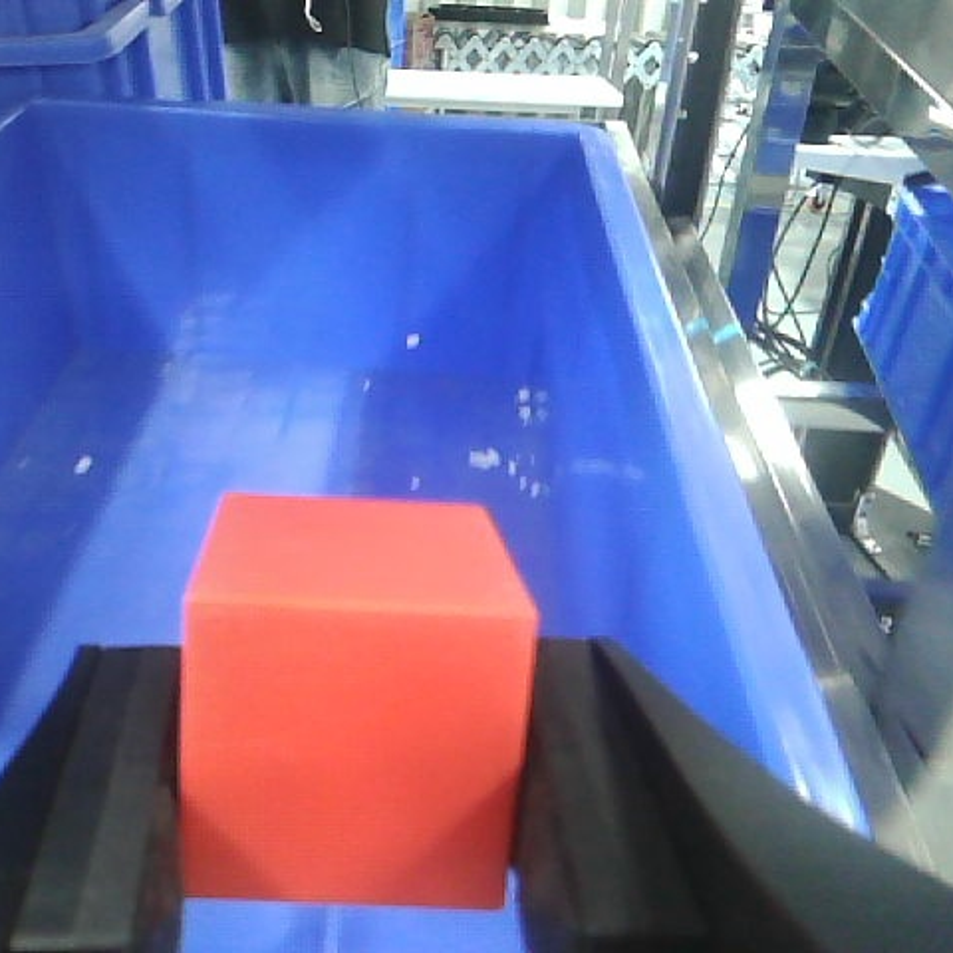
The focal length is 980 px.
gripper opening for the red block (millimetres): 35
